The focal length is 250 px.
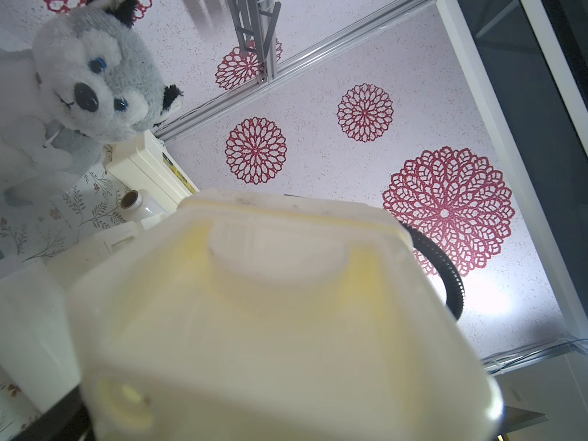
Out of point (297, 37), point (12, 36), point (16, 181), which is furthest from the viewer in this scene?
point (297, 37)

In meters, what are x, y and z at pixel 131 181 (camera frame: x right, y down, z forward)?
(-0.334, -0.075, 0.461)

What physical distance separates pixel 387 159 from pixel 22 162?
85.8cm

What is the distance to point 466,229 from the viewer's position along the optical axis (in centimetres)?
85.8

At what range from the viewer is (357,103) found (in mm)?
829

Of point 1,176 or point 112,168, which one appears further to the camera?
point 112,168

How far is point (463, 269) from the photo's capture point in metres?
0.866

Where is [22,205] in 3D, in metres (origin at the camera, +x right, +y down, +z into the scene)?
(-0.326, -0.016, 0.252)

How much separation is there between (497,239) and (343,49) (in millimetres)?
736

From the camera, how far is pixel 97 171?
399 millimetres

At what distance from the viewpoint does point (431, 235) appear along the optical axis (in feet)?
2.810

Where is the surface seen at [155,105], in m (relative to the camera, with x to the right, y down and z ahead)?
(-0.152, -0.118, 0.249)

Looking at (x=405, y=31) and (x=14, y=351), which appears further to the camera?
(x=405, y=31)

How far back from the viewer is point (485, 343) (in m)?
0.880

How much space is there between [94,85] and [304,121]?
0.692 m

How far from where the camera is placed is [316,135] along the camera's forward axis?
0.836m

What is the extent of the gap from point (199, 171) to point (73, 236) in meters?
0.569

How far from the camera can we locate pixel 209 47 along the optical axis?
56.6 cm

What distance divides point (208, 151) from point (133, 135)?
24.01 inches

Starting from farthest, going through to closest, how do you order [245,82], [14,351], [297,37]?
[245,82]
[297,37]
[14,351]

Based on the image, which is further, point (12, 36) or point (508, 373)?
point (508, 373)

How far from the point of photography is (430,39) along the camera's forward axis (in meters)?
0.819

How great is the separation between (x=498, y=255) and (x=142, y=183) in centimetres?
103.3
